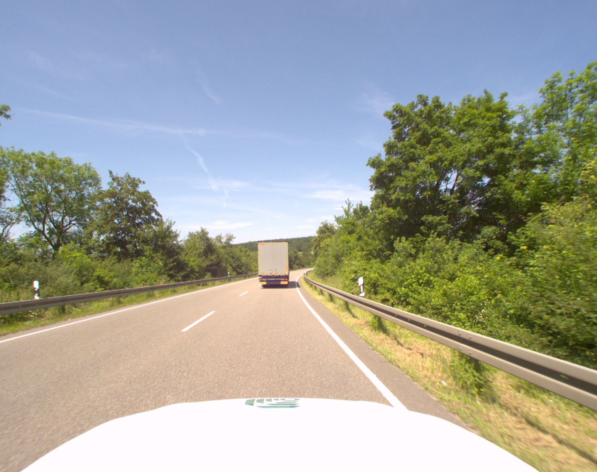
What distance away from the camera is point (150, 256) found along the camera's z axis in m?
30.5

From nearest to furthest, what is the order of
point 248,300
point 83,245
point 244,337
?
point 244,337
point 248,300
point 83,245

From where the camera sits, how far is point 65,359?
549 cm

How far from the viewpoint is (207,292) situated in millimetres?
23824

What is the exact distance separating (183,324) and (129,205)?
1166 inches

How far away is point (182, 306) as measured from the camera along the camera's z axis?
1435 centimetres

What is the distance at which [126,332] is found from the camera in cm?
795

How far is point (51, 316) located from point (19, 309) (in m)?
1.45

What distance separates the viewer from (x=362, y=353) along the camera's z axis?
607cm

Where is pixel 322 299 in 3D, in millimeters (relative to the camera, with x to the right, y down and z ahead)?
(1091, 3102, 16502)

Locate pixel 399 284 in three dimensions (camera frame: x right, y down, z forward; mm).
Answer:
(4284, 2096, 14912)

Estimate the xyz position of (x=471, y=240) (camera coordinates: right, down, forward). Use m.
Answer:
(8.27, 0.32, 17.25)

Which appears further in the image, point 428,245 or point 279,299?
point 279,299

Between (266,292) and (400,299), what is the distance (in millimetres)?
11227

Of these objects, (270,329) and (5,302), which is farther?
(5,302)

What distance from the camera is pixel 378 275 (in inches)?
646

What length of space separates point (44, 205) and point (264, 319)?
1341 inches

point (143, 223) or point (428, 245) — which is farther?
point (143, 223)

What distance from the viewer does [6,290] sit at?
11.8m

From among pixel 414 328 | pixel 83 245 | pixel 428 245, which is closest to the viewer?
pixel 414 328

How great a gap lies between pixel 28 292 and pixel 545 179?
19872 mm

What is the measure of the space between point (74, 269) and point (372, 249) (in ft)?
58.3

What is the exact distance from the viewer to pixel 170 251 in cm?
3265
